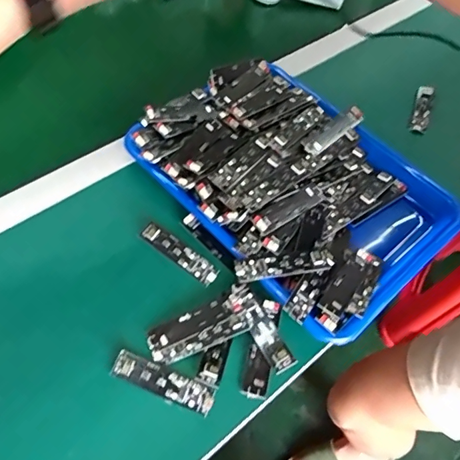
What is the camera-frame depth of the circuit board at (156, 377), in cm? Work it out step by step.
Edges: (115, 359), (213, 404)
Real span parallel to the image plane ≈ 9.5 cm
Span in pixels = sqrt((213 - 115)^2 + (404 - 359)^2) = 108 px
Focal length ≈ 470 px
Depth = focal length * real span / span in pixels = 470 * 9.5 / 108 = 41.3 cm
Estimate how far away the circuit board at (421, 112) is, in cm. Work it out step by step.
Edges: (428, 85), (416, 133)
Real span parallel to the image plane ≈ 6.7 cm
Span in pixels = sqrt((428 - 416)^2 + (133 - 85)^2) = 49 px
Depth = focal length * real span / span in pixels = 470 * 6.7 / 49 = 64.3 cm
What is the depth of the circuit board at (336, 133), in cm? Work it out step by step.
Edges: (305, 151), (360, 110)
Real span parallel to the image plane ≈ 8.1 cm
Span in pixels = sqrt((360 - 305)^2 + (151 - 110)^2) = 69 px
Depth = focal length * real span / span in pixels = 470 * 8.1 / 69 = 55.2 cm
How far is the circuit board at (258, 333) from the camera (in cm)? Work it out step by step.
Edges: (232, 284), (288, 368)
Real span parallel to the image plane ≈ 9.6 cm
Span in pixels = sqrt((288 - 232)^2 + (368 - 284)^2) = 101 px
Depth = focal length * real span / span in pixels = 470 * 9.6 / 101 = 44.7 cm
